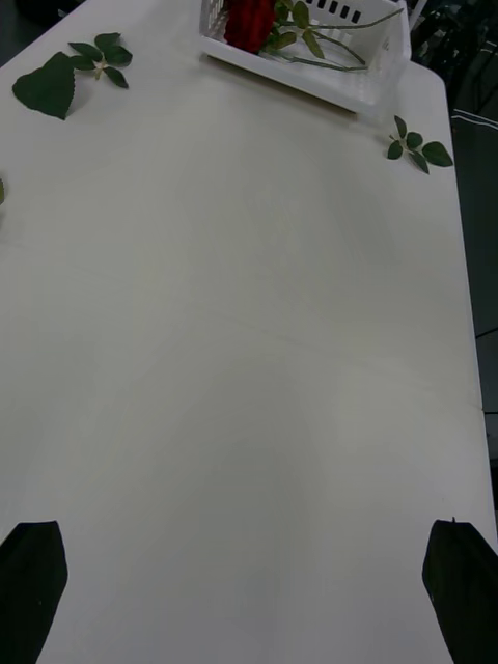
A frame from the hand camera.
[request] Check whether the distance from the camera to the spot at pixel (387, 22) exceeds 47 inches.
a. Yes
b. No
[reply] b. No
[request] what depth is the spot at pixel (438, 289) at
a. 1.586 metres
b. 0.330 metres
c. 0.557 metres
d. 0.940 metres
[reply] c. 0.557 metres
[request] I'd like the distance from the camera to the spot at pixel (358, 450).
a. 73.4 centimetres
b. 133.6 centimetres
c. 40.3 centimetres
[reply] c. 40.3 centimetres
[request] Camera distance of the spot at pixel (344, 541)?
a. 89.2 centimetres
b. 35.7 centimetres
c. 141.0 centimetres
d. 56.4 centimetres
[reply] b. 35.7 centimetres
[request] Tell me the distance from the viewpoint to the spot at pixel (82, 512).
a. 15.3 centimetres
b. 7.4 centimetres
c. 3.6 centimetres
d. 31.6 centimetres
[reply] d. 31.6 centimetres
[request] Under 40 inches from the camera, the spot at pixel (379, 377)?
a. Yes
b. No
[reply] a. Yes
